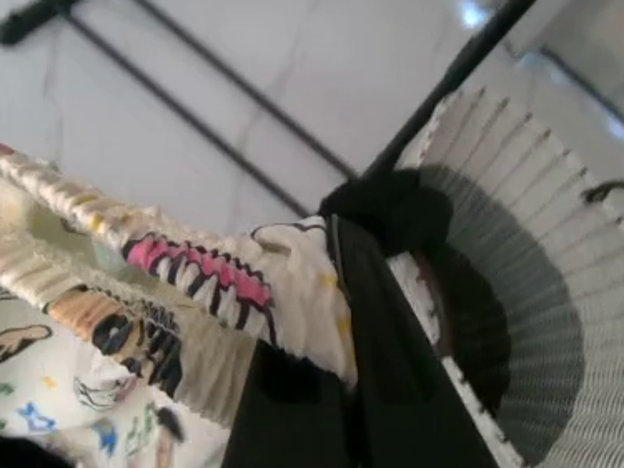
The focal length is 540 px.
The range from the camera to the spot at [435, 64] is 1.332 meters.
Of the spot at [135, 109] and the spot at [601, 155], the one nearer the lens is the spot at [135, 109].
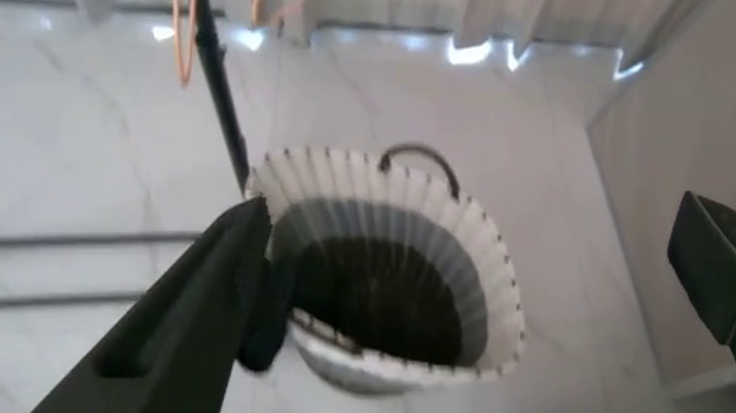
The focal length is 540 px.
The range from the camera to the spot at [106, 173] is 1.395 meters.
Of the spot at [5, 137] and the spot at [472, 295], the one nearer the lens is the spot at [472, 295].
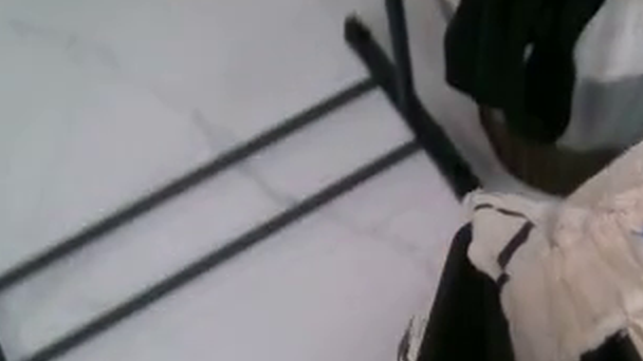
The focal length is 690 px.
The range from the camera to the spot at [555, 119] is 0.679 meters.
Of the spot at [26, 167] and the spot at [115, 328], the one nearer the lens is the spot at [115, 328].
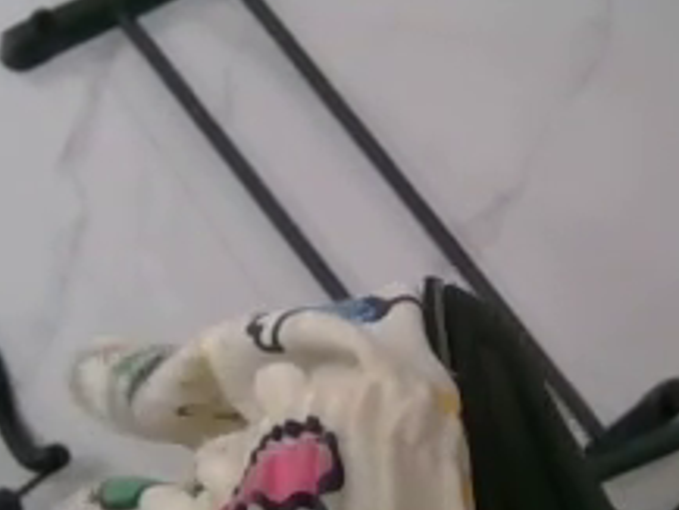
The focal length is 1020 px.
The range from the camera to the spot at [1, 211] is 1.034 meters.
